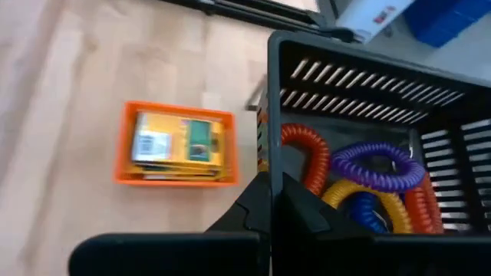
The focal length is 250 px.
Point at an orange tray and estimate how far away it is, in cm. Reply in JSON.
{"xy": [133, 106], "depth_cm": 32.8}
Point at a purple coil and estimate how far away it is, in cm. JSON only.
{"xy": [401, 181], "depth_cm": 16.3}
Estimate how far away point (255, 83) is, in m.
0.495
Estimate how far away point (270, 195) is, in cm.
8.4
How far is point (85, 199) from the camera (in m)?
0.310
